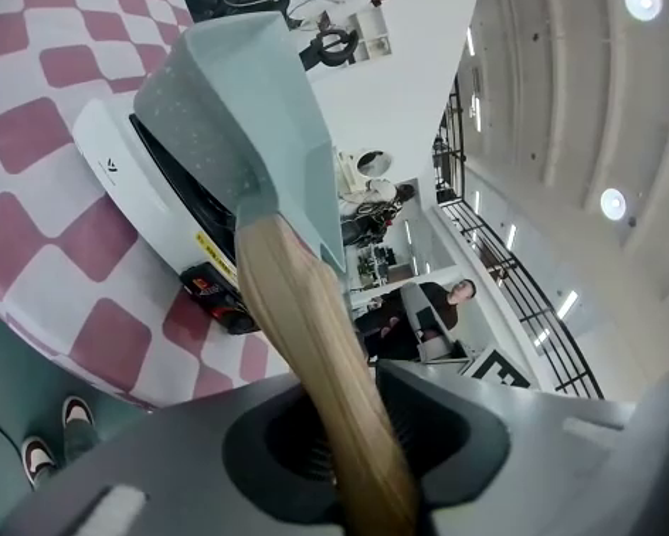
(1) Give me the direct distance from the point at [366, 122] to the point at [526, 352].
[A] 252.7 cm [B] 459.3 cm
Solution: B
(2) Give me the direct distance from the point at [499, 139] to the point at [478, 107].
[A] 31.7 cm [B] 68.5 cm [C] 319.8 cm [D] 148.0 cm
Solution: D
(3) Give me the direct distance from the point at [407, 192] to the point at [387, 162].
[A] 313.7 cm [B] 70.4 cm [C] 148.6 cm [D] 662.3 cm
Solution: C
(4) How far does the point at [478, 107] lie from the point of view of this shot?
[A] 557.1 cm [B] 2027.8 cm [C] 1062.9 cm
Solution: A
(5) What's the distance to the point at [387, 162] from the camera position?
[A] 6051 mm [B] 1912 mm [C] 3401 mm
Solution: C
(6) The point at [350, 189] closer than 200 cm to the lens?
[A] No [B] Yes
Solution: A
